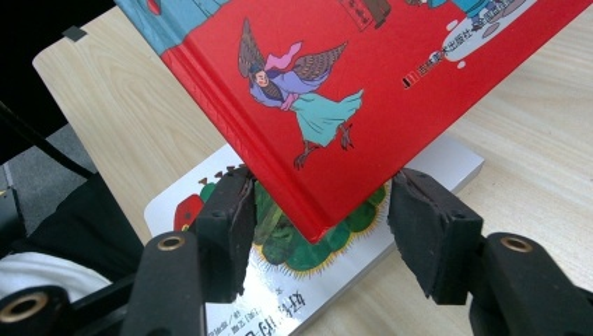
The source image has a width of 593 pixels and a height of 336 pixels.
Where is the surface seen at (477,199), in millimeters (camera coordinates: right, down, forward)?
(103, 18, 172)

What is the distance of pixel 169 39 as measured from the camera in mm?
79

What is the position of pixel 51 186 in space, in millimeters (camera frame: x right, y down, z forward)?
(-961, 77, 1182)

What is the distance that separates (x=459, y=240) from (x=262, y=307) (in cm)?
11.8

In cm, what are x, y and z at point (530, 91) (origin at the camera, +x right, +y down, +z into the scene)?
(15.9, -5.1, 20.4)

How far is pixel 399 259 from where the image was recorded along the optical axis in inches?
6.43

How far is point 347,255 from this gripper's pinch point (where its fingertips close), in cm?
6.2

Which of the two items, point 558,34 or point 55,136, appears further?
point 55,136

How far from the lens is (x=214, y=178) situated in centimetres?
20.6

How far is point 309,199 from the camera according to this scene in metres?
0.09

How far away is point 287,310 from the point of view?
0.15 meters

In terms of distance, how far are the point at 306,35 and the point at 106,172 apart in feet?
0.78

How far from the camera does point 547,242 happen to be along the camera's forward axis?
0.500ft

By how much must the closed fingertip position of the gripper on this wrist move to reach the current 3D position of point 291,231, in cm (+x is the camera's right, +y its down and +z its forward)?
(-1.1, 3.0, 5.9)

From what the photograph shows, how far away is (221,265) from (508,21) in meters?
0.11

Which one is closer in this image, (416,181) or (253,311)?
(416,181)

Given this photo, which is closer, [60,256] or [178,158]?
[178,158]

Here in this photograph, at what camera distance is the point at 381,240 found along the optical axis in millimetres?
157

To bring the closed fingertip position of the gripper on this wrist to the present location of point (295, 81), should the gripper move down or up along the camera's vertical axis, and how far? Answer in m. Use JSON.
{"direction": "up", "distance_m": 0.030}

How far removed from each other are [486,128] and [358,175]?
0.15 metres

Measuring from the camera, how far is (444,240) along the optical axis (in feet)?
0.22

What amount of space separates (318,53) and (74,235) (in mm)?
306

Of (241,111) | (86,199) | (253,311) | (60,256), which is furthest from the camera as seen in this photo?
(86,199)

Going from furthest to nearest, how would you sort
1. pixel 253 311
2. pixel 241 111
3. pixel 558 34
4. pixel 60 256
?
pixel 60 256
pixel 558 34
pixel 253 311
pixel 241 111

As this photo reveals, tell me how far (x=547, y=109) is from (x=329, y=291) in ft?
0.59

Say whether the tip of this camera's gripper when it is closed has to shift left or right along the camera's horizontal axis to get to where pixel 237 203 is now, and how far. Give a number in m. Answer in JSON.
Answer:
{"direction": "left", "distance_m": 0.023}

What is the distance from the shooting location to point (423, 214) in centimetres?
7.4
